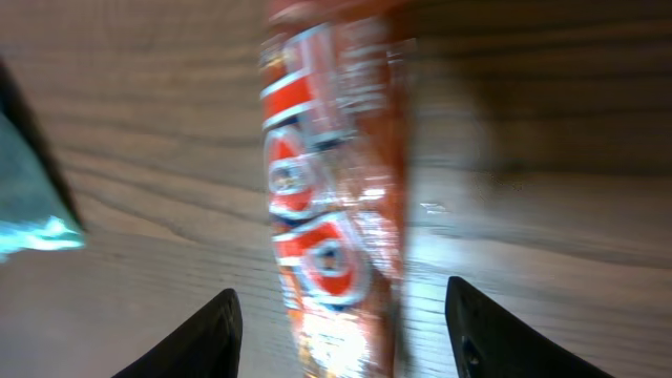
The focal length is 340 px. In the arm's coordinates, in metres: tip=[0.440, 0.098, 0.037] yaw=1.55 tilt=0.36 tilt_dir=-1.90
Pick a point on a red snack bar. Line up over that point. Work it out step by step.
Red snack bar: at (332, 62)
Spot straight below the gripper: (355, 270)
Offset right in the picture ~ -0.010 m
Offset up in the picture ~ 0.067 m
Picture right, in the arm's axes = (cos(yaw), sin(yaw)) = (cos(1.55), sin(1.55)) = (0.021, 1.000)
Picture up, in the arm's axes = (-sin(yaw), cos(yaw)) = (-1.000, 0.021)
Move = offset right * picture right + offset up * picture up = -0.010 * (0.021, 1.000) + 0.067 * (-1.000, 0.021) = (-0.067, -0.009) m
New position = tip + move = (0.440, 0.098) + (-0.067, -0.009) = (0.373, 0.089) m
Length of the move = sqrt((-0.067)**2 + (-0.009)**2) = 0.068 m
Lined up before the move (within 0.02 m)? 0.068 >= 0.02, so no
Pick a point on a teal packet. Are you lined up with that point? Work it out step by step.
Teal packet: at (38, 225)
Spot straight below the gripper: (355, 270)
Offset right in the picture ~ -0.176 m
Offset up in the picture ~ -0.013 m, after correcting for the viewing angle (in raw pixels, the point is above the landing spot)
Picture right, in the arm's axes = (cos(yaw), sin(yaw)) = (cos(1.55), sin(1.55)) = (0.021, 1.000)
Picture up, in the arm's axes = (-sin(yaw), cos(yaw)) = (-1.000, 0.021)
Move = offset right * picture right + offset up * picture up = -0.176 * (0.021, 1.000) + (-0.013) * (-1.000, 0.021) = (0.009, -0.176) m
New position = tip + move = (0.440, 0.098) + (0.009, -0.176) = (0.449, -0.078) m
Length of the move = sqrt(0.009**2 + (-0.176)**2) = 0.176 m
Lined up (within 0.02 m)? 0.176 >= 0.02, so no
